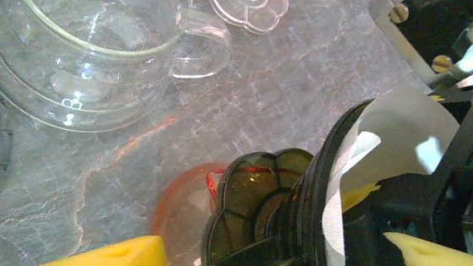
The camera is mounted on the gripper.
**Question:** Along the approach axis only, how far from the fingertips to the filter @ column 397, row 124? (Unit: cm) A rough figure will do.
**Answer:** 5 cm

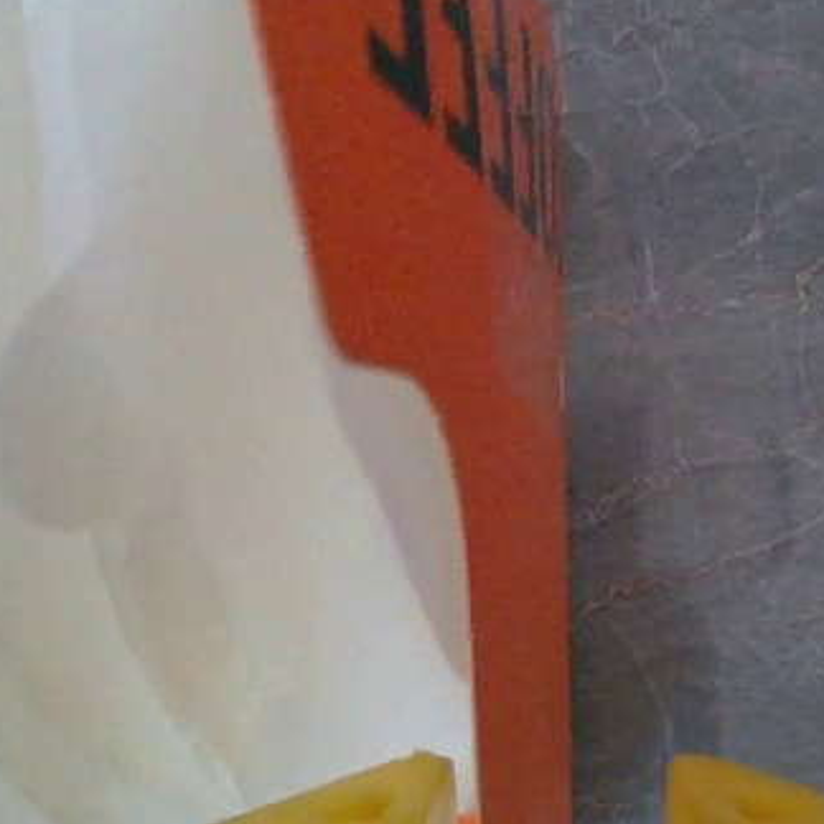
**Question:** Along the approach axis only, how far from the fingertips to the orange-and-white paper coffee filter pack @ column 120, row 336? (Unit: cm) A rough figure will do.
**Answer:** 9 cm

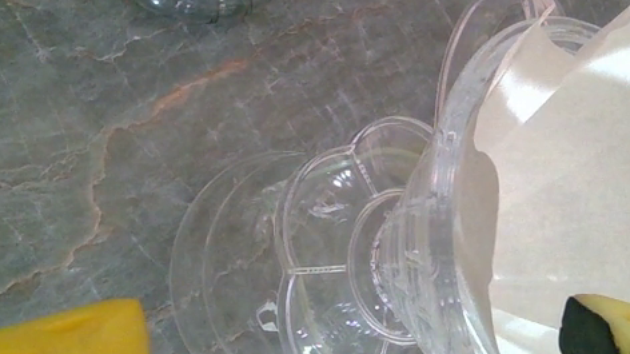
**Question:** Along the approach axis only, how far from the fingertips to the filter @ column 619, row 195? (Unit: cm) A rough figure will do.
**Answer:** 5 cm

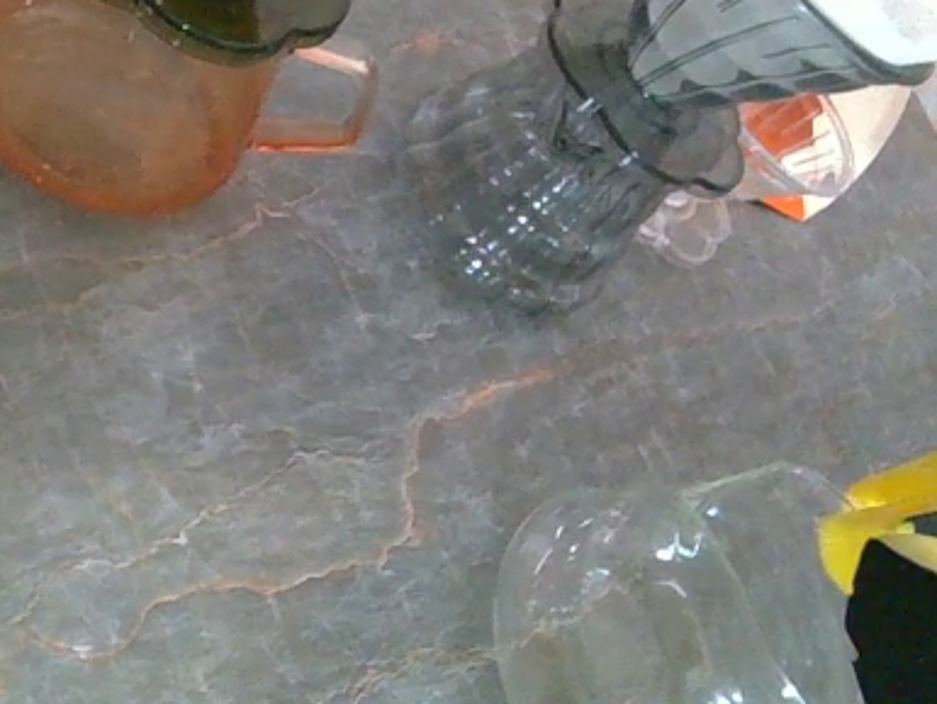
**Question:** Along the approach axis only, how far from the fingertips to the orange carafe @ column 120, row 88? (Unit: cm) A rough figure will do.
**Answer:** 25 cm

